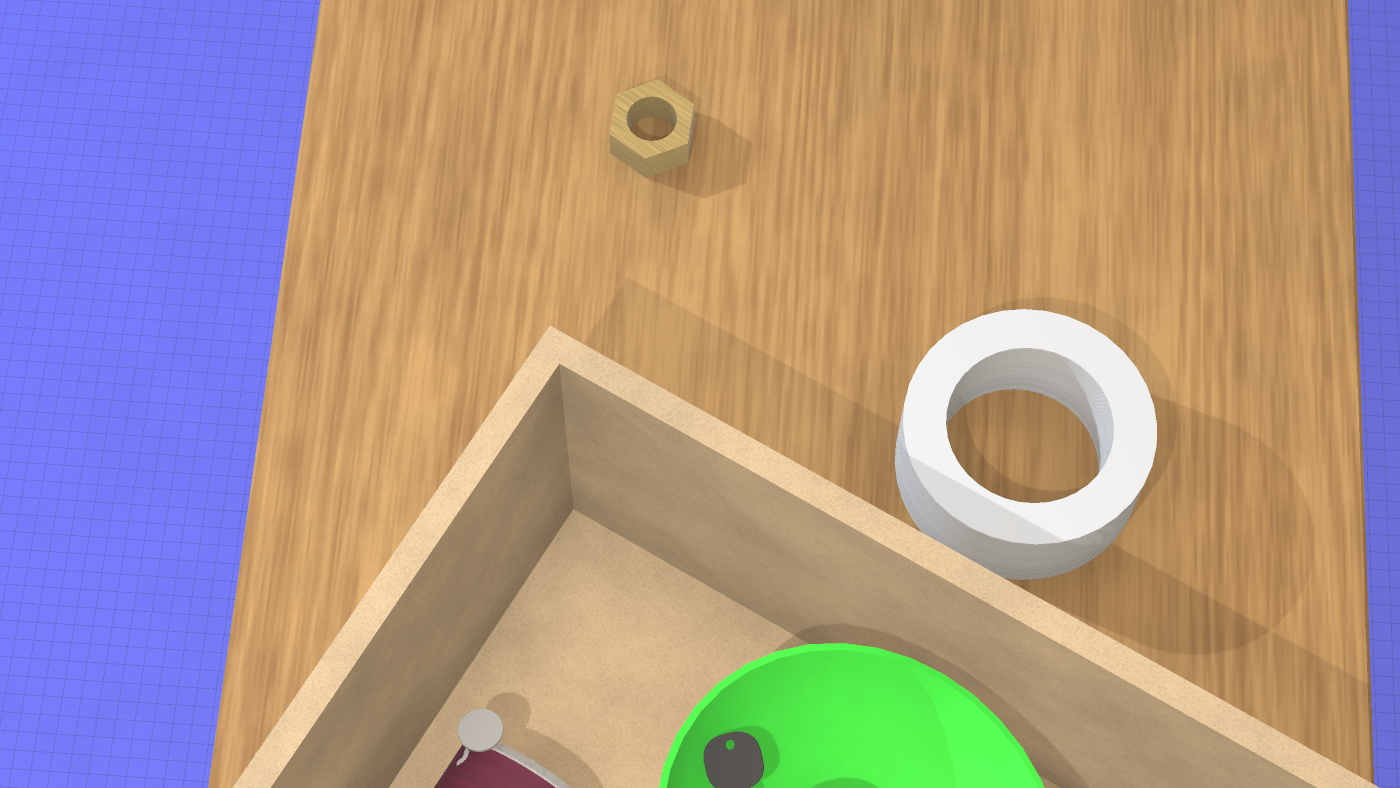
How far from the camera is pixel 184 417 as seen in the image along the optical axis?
214.8cm

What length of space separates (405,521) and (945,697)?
11.11 inches

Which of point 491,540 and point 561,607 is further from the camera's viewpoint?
point 561,607

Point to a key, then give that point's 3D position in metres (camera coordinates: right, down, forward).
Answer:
[733, 761], at (0.013, 0.147, 1.062)

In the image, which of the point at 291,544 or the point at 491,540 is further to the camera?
the point at 291,544

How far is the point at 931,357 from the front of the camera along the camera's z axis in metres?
1.214

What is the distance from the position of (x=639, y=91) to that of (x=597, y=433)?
0.240 m

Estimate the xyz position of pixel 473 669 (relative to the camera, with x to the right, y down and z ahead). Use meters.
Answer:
(-0.102, 0.124, 1.201)

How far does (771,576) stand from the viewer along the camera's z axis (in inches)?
45.52

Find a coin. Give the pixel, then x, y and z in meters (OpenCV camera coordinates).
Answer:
[480,730], at (-0.093, 0.142, 1.125)

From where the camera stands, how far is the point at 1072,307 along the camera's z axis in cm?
127.8

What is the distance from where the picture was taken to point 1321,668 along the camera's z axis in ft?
3.962

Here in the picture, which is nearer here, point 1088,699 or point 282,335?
point 1088,699

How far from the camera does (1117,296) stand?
4.200 ft

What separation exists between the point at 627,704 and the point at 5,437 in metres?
1.087

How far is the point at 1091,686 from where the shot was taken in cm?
105.4

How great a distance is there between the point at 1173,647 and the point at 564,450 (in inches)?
11.57

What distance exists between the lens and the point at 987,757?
109.4 centimetres

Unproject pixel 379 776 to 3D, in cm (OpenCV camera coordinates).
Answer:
(-13.9, 16.6, 115.3)
